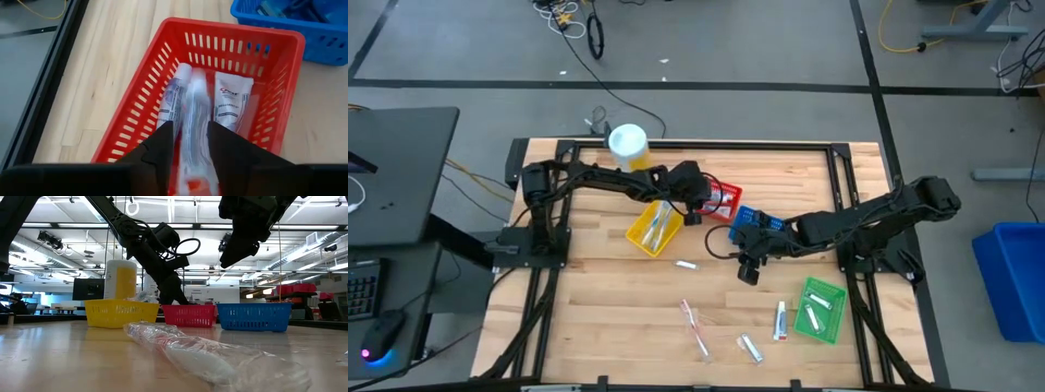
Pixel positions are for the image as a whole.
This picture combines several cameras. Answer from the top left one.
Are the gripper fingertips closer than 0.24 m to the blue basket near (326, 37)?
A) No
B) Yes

B

